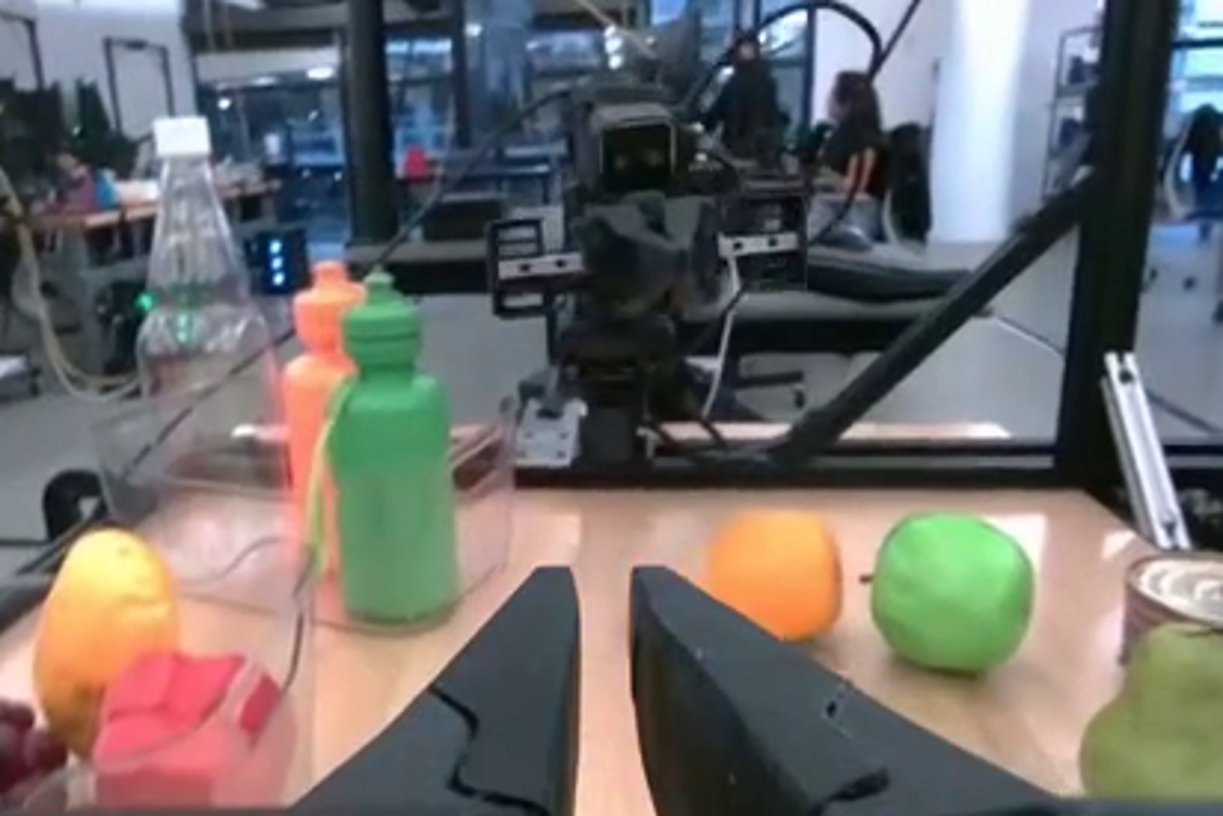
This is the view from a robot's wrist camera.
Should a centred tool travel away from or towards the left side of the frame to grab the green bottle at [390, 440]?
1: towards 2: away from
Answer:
1: towards
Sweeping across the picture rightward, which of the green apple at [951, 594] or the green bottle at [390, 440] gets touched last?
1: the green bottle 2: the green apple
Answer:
2: the green apple
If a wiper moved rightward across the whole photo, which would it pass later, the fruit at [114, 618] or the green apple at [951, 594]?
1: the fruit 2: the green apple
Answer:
2: the green apple
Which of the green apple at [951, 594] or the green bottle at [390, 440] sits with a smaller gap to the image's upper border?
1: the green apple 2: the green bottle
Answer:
2: the green bottle
